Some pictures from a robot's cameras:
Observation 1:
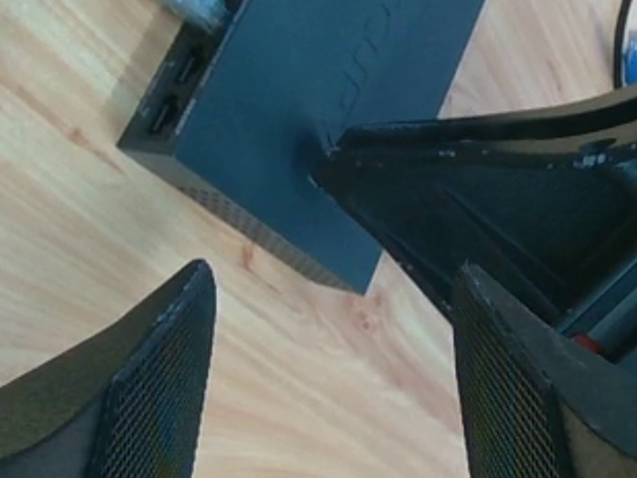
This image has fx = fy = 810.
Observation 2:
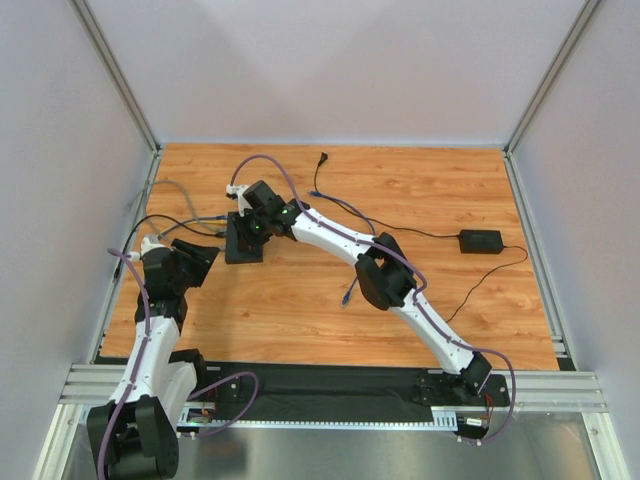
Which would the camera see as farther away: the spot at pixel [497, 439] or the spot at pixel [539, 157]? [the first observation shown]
The spot at pixel [539, 157].
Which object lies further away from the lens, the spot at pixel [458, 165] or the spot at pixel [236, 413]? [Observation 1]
The spot at pixel [236, 413] is the more distant one.
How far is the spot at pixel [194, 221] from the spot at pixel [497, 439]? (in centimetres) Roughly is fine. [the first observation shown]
That's roughly 16 centimetres.
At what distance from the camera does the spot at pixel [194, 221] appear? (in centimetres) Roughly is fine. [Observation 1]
Maybe 25 centimetres.
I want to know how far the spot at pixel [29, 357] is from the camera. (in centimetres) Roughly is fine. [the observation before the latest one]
The camera is 22 centimetres from the spot at pixel [29, 357].
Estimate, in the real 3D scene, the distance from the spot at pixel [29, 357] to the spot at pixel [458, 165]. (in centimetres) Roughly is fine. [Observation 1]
Just about 12 centimetres.
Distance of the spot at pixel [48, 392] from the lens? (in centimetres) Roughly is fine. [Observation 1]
Its depth is about 9 centimetres.
